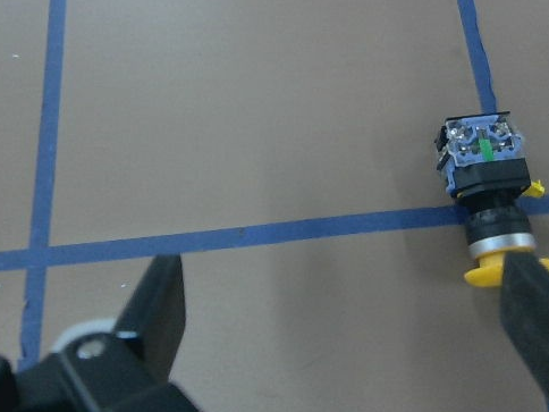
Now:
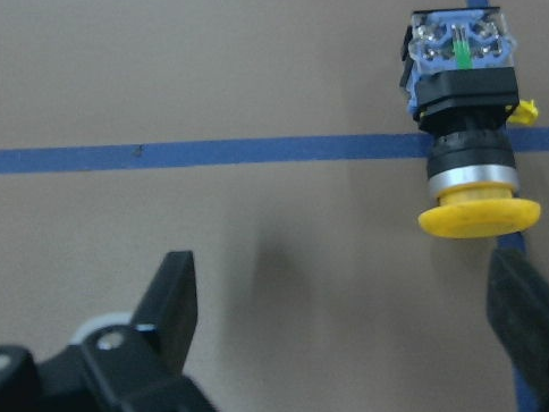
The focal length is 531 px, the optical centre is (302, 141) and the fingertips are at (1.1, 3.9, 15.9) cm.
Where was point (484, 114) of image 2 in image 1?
[506, 193]
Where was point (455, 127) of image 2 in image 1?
[487, 205]
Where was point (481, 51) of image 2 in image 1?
[499, 146]
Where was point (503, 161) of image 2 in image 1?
[524, 230]
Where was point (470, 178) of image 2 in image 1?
[501, 244]
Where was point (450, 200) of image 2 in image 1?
[488, 261]
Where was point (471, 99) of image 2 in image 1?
[496, 184]
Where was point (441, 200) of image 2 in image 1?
[480, 261]
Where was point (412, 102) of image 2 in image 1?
[451, 186]
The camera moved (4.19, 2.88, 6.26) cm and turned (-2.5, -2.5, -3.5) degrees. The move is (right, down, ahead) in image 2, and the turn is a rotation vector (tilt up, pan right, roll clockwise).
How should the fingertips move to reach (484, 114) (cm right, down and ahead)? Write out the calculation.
Match in image 1: (506, 193)
Lens distortion: small
Corrected for the turn = (506, 193) rotated by (2.5, 2.5, 3.5) degrees = (529, 184)
Disparity in y = 184 − 114 = 70 px
Pixels from centre = 184 − 141 = 43 px
Depth = (focal length × move down − pixels from centre × move ahead) ÷ disparity = (531 × 2.88 − 43 × 6.26) ÷ 70 = (1529.28 − 269.18) ÷ 70 = 1260.1 ÷ 70 = 18.0 cm
Right of the camera = (x − centre x) × depth ÷ focal length = (484 − 302) × 18.0 ÷ 531 = 6.2 cm
Down from the camera = (y − centre y) × depth ÷ focal length = (114 − 141) × 18.0 ÷ 531 = -0.9 cm
Offset = (right, down, depth) − fingertips = (6.2, -0.9, 18.0) − (1.1, 3.9, 15.9) = (5.1, -4.8, 2.1) cm
Between the fingers? no
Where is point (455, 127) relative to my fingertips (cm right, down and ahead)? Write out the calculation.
Match in image 1: (487, 205)
Lens distortion: small
Corrected for the turn = (487, 205) rotated by (2.5, 2.5, 3.5) degrees = (509, 194)
Disparity in y = 194 − 127 = 67 px
Pixels from centre = 194 − 141 = 53 px
Depth = (focal length × move down − pixels from centre × move ahead) ÷ disparity = (531 × 2.88 − 53 × 6.26) ÷ 67 = (1529.28 − 331.78) ÷ 67 = 1197.5 ÷ 67 = 17.9 cm
Right of the camera = (x − centre x) × depth ÷ focal length = (455 − 302) × 17.9 ÷ 531 = 5.2 cm
Down from the camera = (y − centre y) × depth ÷ focal length = (127 − 141) × 17.9 ÷ 531 = -0.5 cm
Offset = (right, down, depth) − fingertips = (5.2, -0.5, 17.9) − (1.1, 3.9, 15.9) = (4.1, -4.4, 2.0) cm
Between the fingers? no
